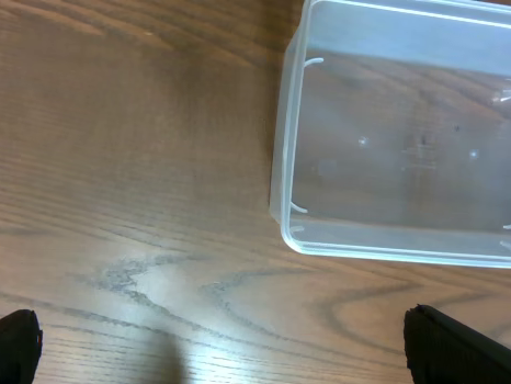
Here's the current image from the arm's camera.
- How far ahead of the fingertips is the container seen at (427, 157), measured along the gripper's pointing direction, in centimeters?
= 26.6
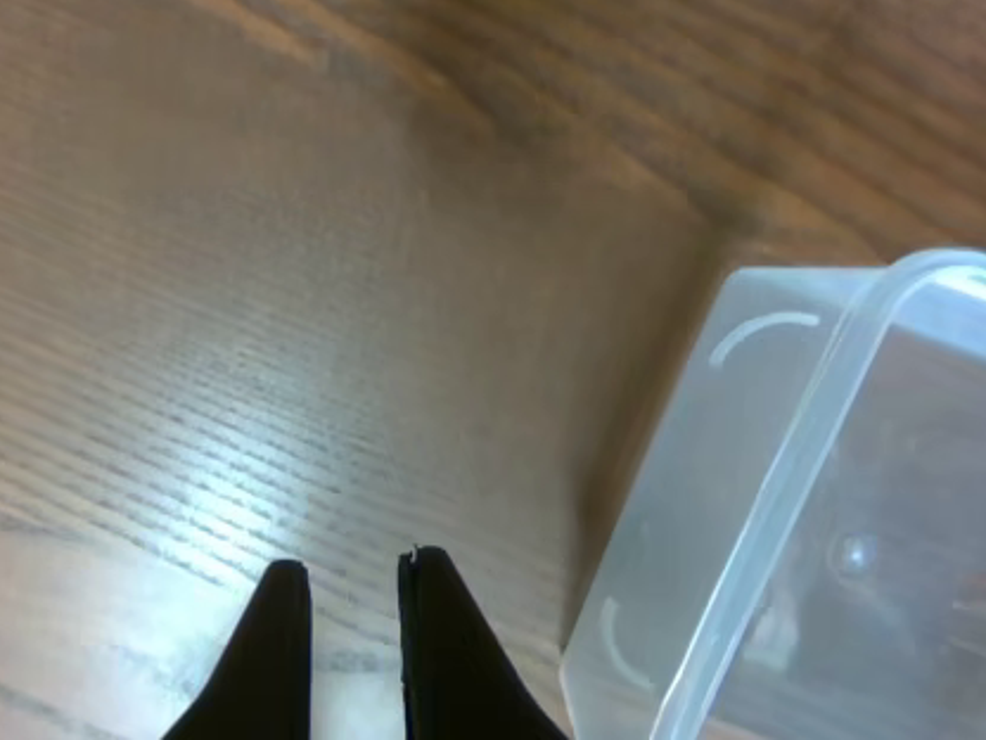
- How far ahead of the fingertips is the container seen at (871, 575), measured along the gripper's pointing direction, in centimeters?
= 13.5
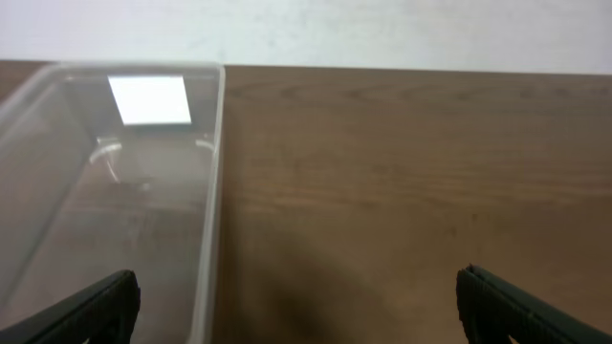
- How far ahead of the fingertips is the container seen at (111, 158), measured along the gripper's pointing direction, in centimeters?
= 26.9
